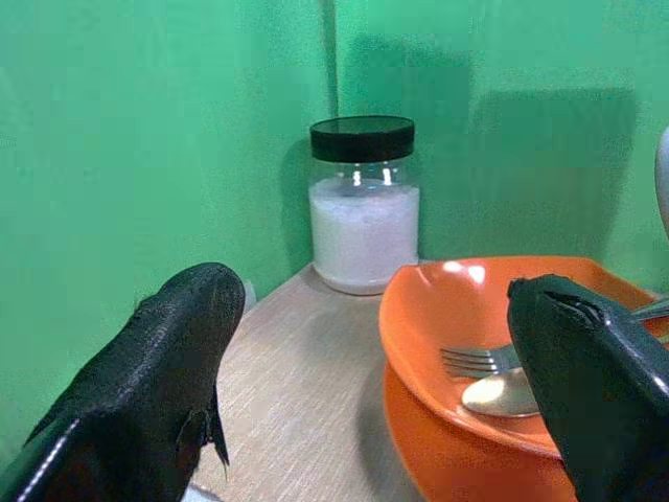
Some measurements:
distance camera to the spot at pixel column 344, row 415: 27.9 cm
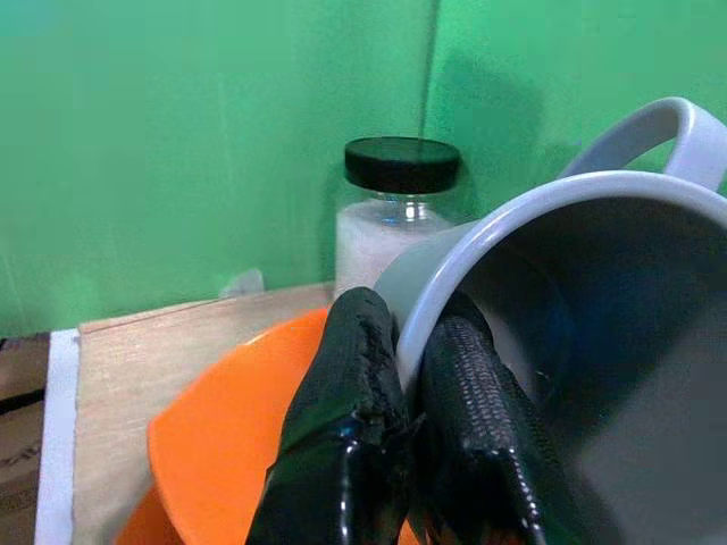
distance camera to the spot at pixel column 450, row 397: 6.2 cm
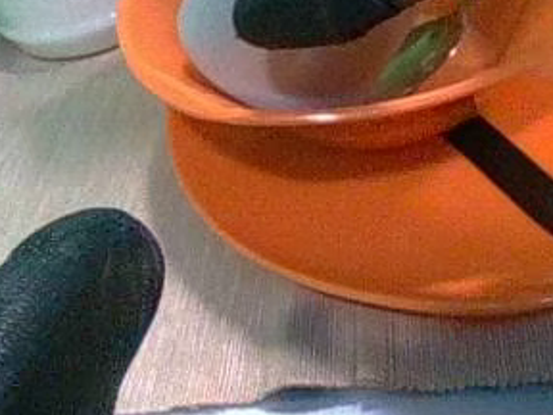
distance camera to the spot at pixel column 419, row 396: 21.7 cm
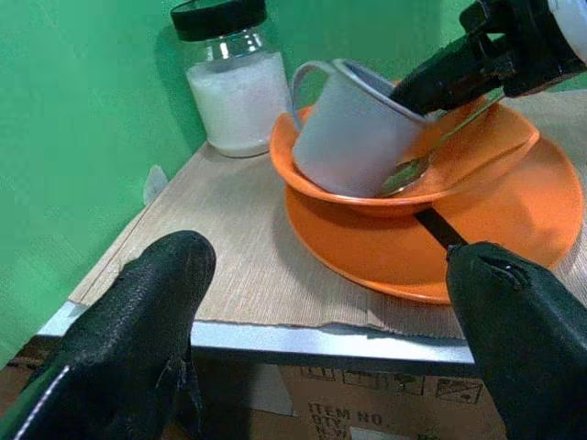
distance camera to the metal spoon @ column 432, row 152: 31.2 cm
